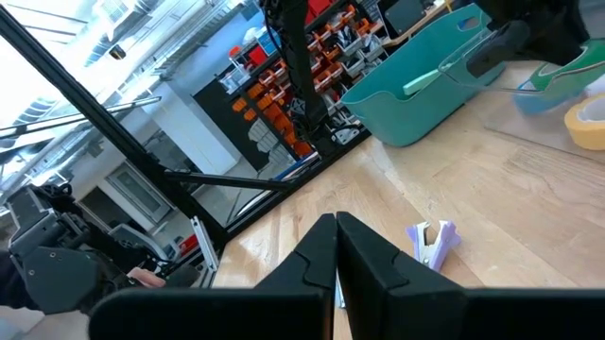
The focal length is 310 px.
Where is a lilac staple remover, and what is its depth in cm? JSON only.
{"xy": [429, 253], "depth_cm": 30.2}
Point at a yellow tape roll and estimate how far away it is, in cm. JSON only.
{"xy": [584, 117], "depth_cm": 28.9}
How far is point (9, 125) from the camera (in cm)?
345.1
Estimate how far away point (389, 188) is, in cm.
47.8
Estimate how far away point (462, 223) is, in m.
0.33
